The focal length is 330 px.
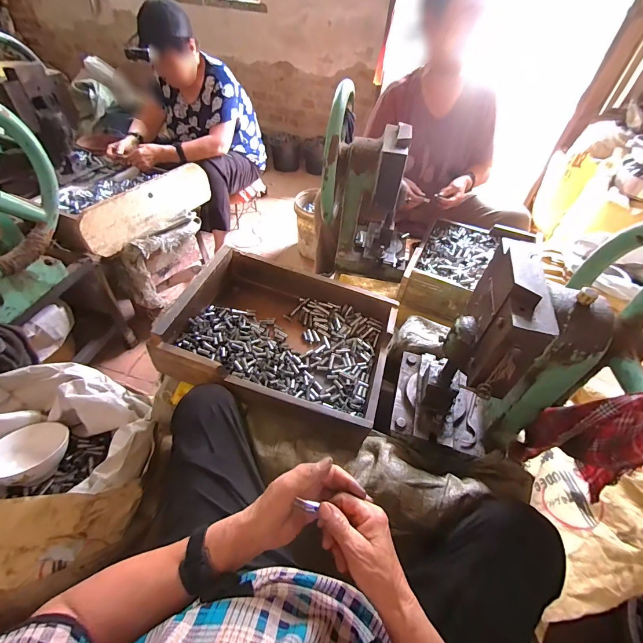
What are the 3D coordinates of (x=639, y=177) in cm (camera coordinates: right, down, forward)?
(127.7, -57.9, 134.4)

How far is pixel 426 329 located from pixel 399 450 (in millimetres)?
315

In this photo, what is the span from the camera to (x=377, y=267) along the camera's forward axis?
41.40 inches

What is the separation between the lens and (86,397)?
2.403ft

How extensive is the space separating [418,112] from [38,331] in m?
1.420

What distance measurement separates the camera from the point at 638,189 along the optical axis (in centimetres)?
134.8

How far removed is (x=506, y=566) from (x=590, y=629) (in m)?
0.531

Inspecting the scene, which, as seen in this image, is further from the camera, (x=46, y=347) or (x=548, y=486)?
(x=46, y=347)

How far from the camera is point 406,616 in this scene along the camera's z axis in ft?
1.080

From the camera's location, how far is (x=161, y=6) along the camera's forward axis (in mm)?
1206

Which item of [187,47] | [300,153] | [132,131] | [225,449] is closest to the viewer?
[225,449]

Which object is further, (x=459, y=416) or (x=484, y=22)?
(x=484, y=22)

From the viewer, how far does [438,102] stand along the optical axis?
1159 mm

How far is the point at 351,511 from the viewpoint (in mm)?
379

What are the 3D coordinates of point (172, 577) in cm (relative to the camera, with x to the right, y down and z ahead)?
(-16.4, 28.2, 36.8)

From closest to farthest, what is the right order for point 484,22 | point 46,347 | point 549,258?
point 46,347
point 549,258
point 484,22

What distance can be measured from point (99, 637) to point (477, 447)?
2.032ft

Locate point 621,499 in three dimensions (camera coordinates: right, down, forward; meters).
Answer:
(0.599, 0.355, 0.667)

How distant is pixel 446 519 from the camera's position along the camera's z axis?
0.590m

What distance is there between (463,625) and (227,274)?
80.2 centimetres

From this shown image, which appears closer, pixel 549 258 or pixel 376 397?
pixel 376 397

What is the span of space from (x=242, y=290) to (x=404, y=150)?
0.548 meters

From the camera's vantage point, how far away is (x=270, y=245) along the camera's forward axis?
5.971 ft
